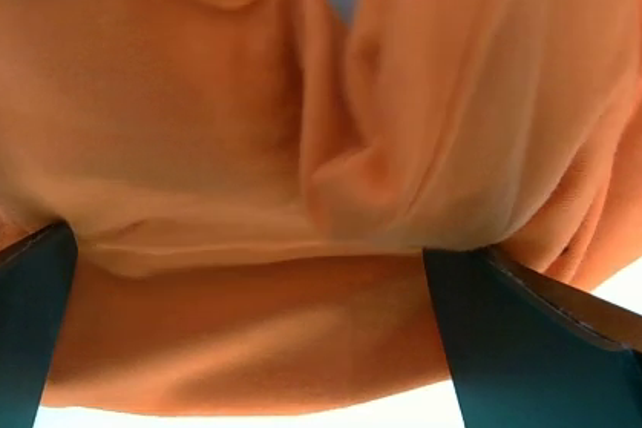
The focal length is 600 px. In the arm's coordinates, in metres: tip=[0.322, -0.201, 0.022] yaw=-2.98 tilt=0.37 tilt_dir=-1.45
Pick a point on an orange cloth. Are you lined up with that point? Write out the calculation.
Orange cloth: pixel (255, 161)
Going straight down, the gripper lands at: (247, 236)
Offset right in the image: about 0.002 m
Offset up in the image: about 0.029 m
Image right, in the arm's axes = (cos(yaw), sin(yaw)) = (cos(-2.98), sin(-2.98)) = (-0.987, -0.161)
Image up, in the arm's axes = (-sin(yaw), cos(yaw)) = (0.161, -0.987)
Move = offset right * image right + offset up * image up = 0.002 * (-0.987, -0.161) + 0.029 * (0.161, -0.987) = (0.003, -0.029) m
Goal = tip + move = (0.322, -0.201) + (0.003, -0.029) = (0.325, -0.230) m
Length of the move = sqrt(0.003^2 + (-0.029)^2) = 0.029 m
Lined up (within 0.02 m)? 0.029 >= 0.02, so no
